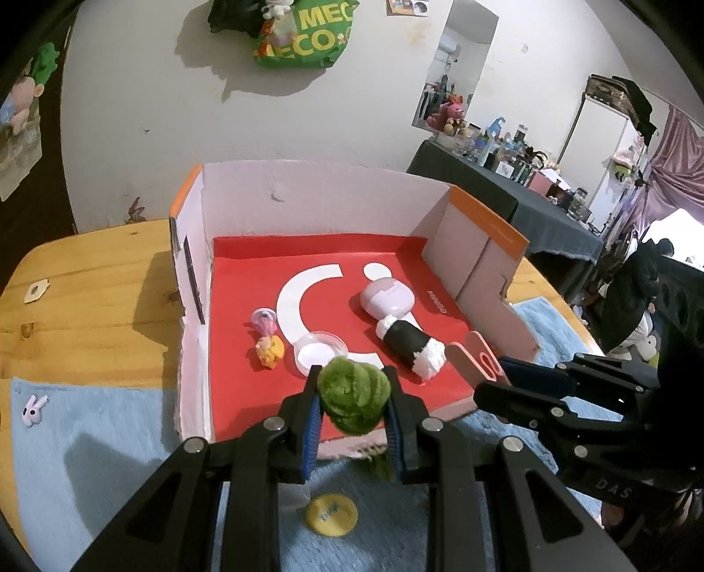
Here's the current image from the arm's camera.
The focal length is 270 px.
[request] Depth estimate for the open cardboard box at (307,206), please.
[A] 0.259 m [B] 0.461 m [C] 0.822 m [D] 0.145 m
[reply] A
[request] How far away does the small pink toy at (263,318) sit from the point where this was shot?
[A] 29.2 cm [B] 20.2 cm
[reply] B
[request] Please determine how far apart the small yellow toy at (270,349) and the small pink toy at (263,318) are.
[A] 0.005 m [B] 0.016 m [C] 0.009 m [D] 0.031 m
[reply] D
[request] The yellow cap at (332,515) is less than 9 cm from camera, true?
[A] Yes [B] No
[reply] B
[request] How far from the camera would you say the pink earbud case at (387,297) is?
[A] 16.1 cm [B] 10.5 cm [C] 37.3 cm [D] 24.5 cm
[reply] D
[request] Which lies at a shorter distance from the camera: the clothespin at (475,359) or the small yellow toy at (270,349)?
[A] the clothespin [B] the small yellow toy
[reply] A
